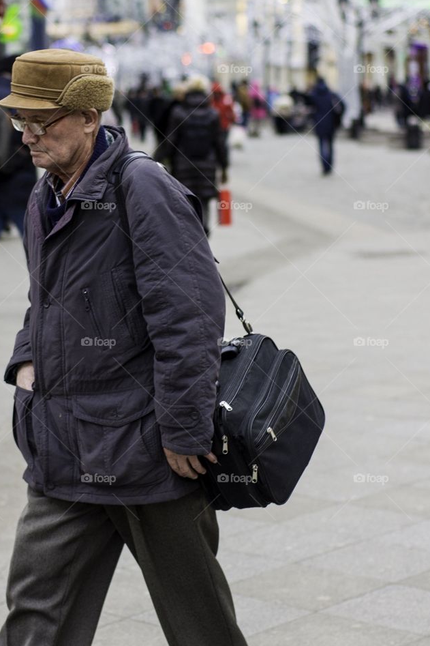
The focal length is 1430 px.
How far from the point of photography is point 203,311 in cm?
309

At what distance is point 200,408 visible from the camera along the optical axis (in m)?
3.07

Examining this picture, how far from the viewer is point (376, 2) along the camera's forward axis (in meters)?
59.6

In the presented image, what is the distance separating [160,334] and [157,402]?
0.15m

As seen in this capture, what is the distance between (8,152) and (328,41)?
4919 centimetres

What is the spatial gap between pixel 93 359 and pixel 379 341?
19.9 ft

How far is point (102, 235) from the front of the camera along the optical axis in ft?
10.2

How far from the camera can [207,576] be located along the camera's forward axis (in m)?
3.30

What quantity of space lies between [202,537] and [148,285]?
61 cm

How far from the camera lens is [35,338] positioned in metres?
3.23

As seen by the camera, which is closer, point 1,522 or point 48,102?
point 48,102

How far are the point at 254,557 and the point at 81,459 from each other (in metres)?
1.92

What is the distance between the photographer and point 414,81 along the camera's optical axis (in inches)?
2346

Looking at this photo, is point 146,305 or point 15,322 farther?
point 15,322

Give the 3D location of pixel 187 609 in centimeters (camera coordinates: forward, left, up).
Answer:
(332, 6, -66)

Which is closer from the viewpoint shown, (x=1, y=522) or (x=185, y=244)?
(x=185, y=244)

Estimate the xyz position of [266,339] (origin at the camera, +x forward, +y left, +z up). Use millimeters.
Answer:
(3360, -121, -38)

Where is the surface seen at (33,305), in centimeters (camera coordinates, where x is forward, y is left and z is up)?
(326, 41, 4)

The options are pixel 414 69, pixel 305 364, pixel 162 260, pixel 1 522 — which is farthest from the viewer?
pixel 414 69

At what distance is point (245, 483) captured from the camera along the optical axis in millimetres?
3148

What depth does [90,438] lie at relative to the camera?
3.13 metres

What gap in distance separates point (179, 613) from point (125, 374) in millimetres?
601

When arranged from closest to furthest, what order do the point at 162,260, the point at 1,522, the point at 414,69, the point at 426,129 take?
the point at 162,260
the point at 1,522
the point at 426,129
the point at 414,69
